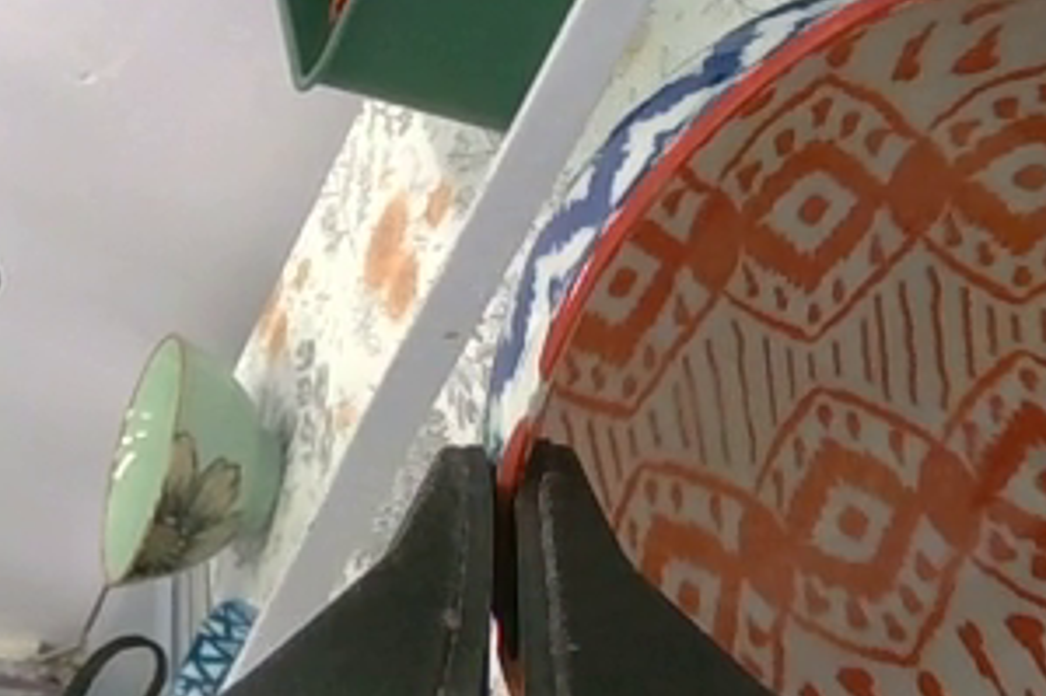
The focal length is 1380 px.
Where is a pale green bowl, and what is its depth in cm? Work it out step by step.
Location: (194, 459)
Edges: (192, 344), (192, 568)
Span in the image = 568 − 344 = 224 px
True span ≈ 10.2 cm
Distance from the camera = focal length × true span / span in the image = 1380 × 10.2 / 224 = 62.8 cm
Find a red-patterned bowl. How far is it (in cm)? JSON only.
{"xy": [963, 372], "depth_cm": 19.0}
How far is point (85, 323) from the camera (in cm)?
81.3
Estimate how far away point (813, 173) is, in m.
0.17
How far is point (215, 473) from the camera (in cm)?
61.3
